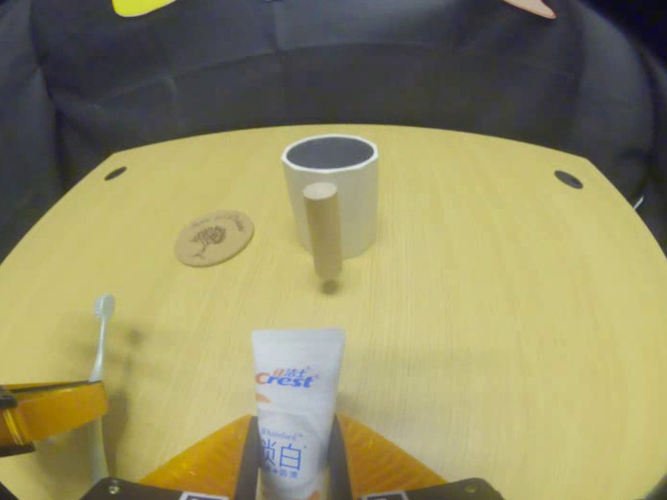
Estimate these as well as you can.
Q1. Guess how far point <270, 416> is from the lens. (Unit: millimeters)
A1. 105

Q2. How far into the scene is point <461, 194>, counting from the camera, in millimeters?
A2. 340

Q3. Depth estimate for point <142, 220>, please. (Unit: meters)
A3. 0.353

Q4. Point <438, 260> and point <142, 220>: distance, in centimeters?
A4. 36.4

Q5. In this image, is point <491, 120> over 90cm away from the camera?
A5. No.

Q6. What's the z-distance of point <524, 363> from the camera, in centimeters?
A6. 17.9

